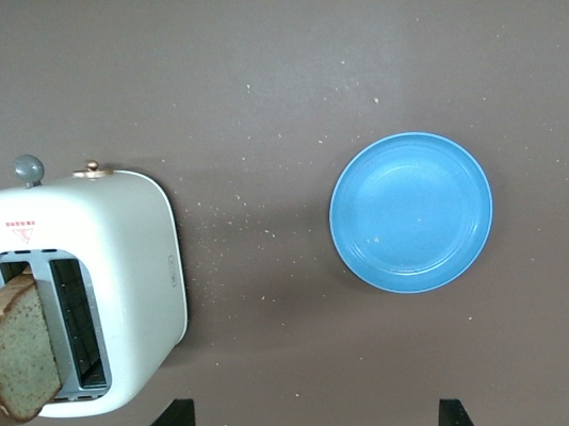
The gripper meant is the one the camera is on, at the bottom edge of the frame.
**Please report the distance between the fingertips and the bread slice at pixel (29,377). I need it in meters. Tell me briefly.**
0.315 m in a straight line.

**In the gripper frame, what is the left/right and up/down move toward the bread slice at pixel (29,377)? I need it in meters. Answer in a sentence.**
Go 0.255 m to the left and 0.059 m down.

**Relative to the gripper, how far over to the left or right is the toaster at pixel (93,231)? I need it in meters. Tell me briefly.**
Should be 0.205 m to the left.

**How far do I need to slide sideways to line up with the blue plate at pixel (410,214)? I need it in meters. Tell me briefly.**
Probably 0.092 m to the right.

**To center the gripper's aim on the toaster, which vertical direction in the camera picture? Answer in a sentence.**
Go up.

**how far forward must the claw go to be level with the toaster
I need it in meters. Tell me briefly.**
Close to 0.192 m.

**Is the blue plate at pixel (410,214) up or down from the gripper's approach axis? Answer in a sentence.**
In the end effector's frame, pointing straight at the blue plate at pixel (410,214) requires the gripper to move up.

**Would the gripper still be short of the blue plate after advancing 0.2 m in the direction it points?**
Yes

